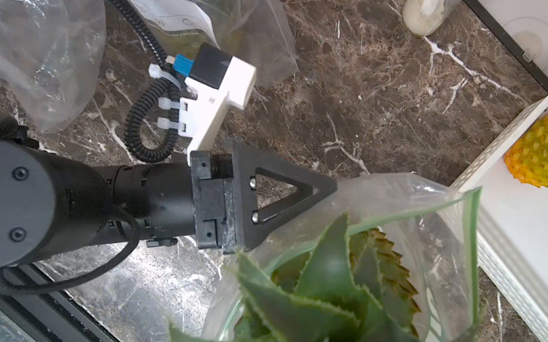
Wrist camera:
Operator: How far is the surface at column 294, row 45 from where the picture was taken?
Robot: 18.1in
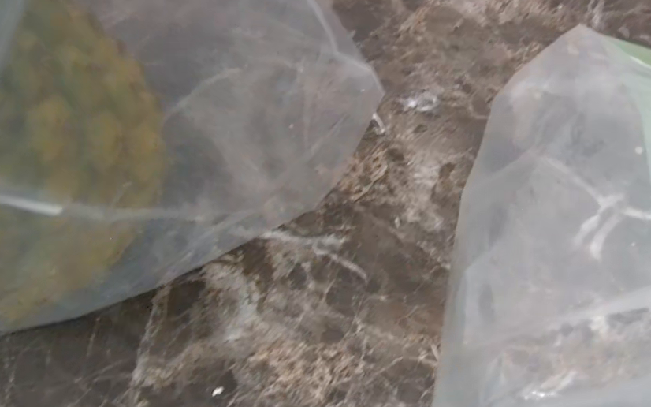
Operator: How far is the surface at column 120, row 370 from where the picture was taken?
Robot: 9.4in
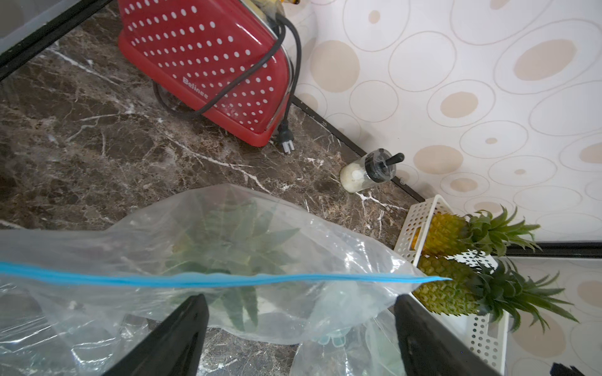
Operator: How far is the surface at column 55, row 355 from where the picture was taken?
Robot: 9.7in
